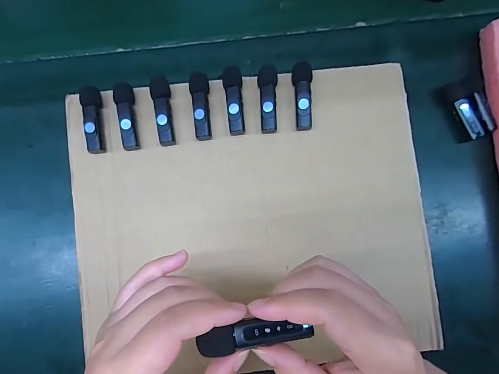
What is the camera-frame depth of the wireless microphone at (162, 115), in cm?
28.8
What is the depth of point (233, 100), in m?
0.28
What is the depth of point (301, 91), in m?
0.28
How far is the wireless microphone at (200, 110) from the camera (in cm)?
28.8
